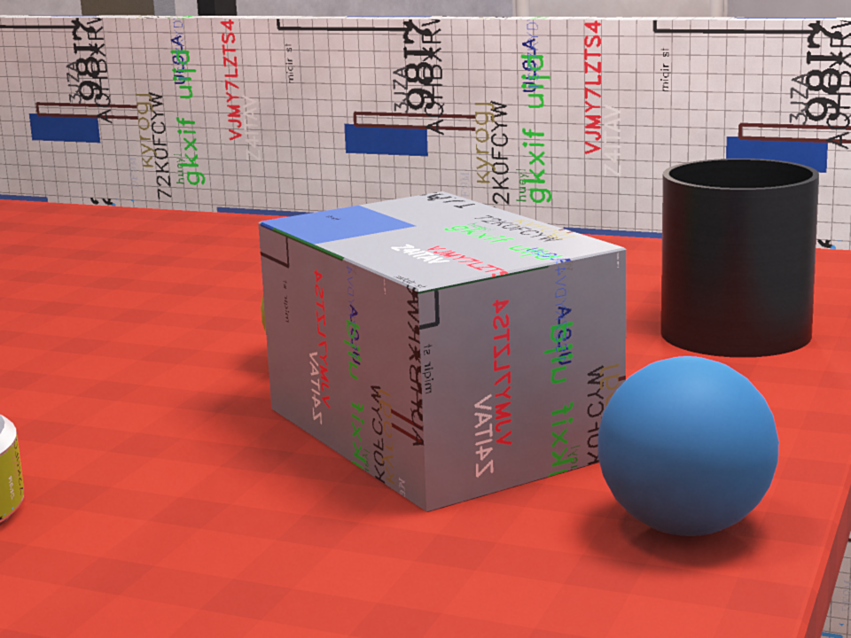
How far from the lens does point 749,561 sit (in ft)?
1.729

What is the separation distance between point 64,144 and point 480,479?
0.931 m

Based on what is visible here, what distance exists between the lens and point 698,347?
2.455 ft

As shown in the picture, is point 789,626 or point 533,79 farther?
point 533,79

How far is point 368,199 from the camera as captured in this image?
1.301 metres

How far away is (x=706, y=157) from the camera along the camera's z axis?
1.176 meters

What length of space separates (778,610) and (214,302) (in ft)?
1.520

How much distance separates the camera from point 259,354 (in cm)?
77.4

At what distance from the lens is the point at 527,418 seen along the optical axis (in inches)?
23.27

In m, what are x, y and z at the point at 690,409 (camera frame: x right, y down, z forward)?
(0.094, 0.032, 0.516)

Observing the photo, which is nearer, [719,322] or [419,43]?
[719,322]

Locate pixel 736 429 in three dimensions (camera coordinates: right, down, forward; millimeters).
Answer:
(110, 39, 516)

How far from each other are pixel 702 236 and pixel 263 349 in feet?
0.782

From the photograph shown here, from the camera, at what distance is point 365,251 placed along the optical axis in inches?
23.88

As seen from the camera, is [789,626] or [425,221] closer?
[789,626]

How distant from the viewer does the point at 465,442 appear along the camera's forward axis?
1.895 feet

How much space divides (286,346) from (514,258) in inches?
5.14

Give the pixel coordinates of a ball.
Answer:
[688,446]
